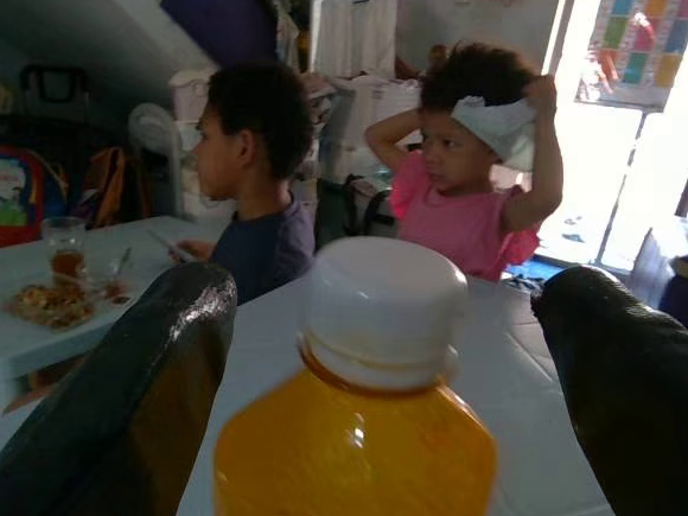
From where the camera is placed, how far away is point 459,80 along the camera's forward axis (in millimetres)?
795

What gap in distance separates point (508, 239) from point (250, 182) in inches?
18.69

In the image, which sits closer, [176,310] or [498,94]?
[176,310]

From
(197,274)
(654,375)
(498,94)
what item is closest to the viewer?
(654,375)

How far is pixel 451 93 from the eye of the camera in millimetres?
802

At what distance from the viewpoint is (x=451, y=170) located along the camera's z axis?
2.824 feet

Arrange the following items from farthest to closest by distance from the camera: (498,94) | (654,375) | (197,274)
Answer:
1. (498,94)
2. (197,274)
3. (654,375)

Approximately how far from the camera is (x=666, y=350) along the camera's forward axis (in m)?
0.068

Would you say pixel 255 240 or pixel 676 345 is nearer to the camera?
pixel 676 345

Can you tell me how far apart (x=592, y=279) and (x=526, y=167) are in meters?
0.802

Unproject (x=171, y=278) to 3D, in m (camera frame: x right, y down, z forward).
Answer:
(-0.030, 0.004, 0.084)

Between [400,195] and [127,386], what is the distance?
3.073 ft

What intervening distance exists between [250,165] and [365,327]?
77.4 centimetres

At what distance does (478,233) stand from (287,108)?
0.402 meters

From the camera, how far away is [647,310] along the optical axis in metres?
0.078

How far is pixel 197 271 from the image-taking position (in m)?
0.088

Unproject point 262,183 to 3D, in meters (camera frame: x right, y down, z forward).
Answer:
(-0.141, -0.131, 0.843)

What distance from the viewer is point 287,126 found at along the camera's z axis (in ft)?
2.645

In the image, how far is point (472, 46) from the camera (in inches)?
31.58

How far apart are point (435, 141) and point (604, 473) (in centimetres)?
81.5

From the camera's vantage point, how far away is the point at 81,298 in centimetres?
95.5

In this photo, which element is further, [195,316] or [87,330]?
[87,330]

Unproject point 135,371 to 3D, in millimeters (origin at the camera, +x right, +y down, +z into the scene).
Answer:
(-27, 15, 62)
